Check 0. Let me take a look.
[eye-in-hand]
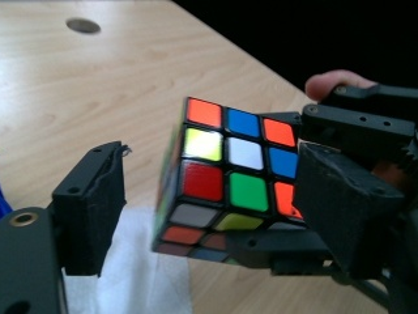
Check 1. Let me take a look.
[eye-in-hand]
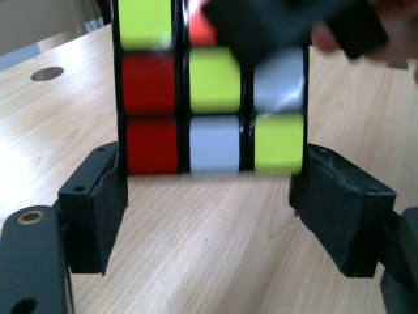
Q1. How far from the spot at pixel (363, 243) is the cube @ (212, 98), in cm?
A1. 5.9cm

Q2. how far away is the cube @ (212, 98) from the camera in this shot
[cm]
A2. 9.3cm

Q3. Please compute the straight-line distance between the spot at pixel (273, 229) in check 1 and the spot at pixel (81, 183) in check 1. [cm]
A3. 15.8cm

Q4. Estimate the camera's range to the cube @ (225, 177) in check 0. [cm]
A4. 10.9cm

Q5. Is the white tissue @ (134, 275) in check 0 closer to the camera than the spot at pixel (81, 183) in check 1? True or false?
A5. false

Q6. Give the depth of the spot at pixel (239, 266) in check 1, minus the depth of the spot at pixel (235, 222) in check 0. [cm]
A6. 7.4cm

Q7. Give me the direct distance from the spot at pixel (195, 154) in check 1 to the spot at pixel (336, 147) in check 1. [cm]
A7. 22.1cm

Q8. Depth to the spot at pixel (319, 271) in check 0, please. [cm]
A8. 11.4cm

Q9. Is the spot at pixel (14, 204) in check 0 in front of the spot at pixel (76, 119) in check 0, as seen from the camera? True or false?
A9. true

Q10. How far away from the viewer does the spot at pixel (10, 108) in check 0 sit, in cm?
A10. 25.0cm

